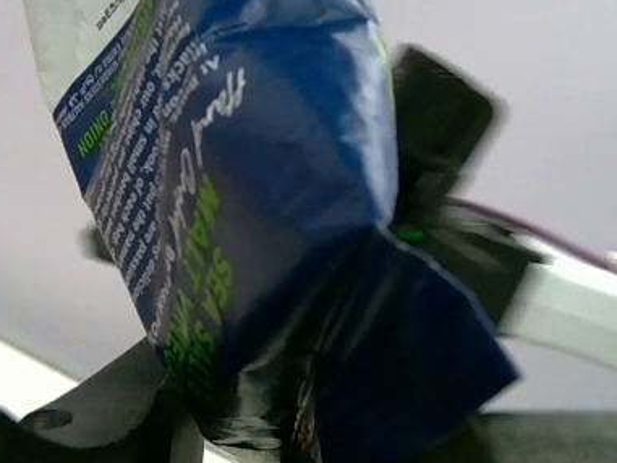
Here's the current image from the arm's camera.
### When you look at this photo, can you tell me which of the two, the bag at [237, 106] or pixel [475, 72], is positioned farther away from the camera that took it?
pixel [475, 72]

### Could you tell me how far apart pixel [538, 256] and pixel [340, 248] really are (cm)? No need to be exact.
33 cm

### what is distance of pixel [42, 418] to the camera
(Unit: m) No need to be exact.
0.07 m

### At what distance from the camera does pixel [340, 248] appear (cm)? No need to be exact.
6 cm

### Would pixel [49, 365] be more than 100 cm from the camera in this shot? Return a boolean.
false

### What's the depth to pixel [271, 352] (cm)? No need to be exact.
7 cm

